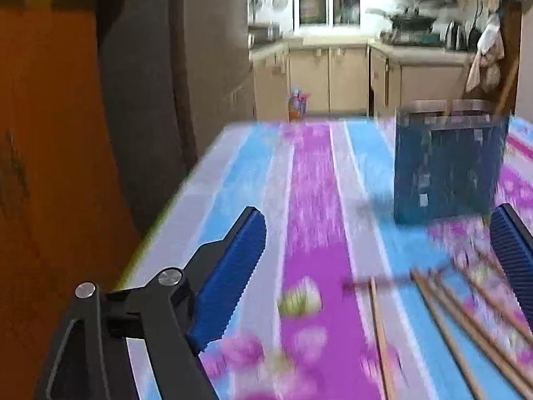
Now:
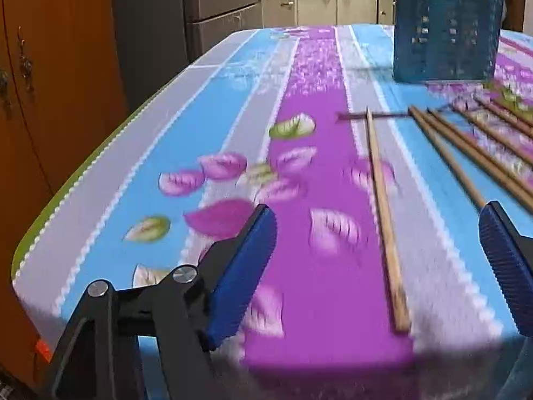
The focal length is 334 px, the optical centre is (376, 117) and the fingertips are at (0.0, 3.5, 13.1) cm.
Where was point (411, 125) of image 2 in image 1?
[414, 295]
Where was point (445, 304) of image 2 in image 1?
out of view
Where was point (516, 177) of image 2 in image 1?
[510, 357]
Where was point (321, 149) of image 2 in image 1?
[331, 331]
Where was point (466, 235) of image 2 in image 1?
out of view
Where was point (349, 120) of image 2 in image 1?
[354, 290]
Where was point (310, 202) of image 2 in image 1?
[328, 395]
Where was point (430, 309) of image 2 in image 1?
out of view
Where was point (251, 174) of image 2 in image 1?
[270, 366]
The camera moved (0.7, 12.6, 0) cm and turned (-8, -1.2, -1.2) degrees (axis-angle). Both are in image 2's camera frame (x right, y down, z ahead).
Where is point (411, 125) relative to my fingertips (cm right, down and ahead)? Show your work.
In image 1: (414, 295)
Lens distortion: too large to triangulate
Estimated depth ≈ 31.3 cm
Right of the camera = (x - centre x) · depth / focal length = (411 - 376) · 31.3 / 334 = 3.3 cm
Down from the camera = (y - centre y) · depth / focal length = (125 - 117) · 31.3 / 334 = 0.7 cm
Offset = (right, down, depth) - fingertips = (3.3, 0.7, 31.3) - (0.0, 3.5, 13.1) = (3.3, -2.8, 18.2) cm
Would the fingertips close on that exact spot? no
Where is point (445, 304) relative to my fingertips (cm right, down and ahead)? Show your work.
In image 1: out of view, so can't triangulate
Estimated depth ≈ 14.0 cm
Right of the camera ≈ 3.3 cm
Down from the camera ≈ 9.0 cm
Offset = (right, down, depth) - fingertips = (3.3, 9.0, 14.0) - (0.0, 3.5, 13.1) = (3.3, 5.5, 0.9) cm
Would the fingertips close on that exact spot? no
